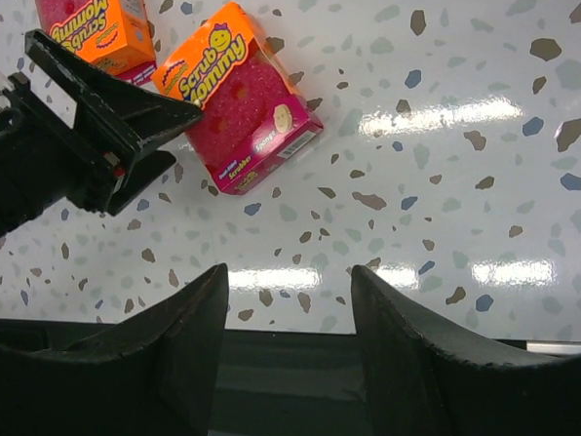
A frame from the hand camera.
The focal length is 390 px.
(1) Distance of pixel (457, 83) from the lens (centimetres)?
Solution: Around 31.2 centimetres.
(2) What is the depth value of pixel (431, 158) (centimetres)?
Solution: Around 32.3 centimetres.
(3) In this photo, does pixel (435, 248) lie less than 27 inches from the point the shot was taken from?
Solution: Yes.
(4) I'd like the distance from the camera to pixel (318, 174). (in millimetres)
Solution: Around 357 millimetres.
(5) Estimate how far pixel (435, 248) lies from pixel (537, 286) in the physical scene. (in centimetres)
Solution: Around 8.3 centimetres.
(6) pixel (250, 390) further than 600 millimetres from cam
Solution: No.
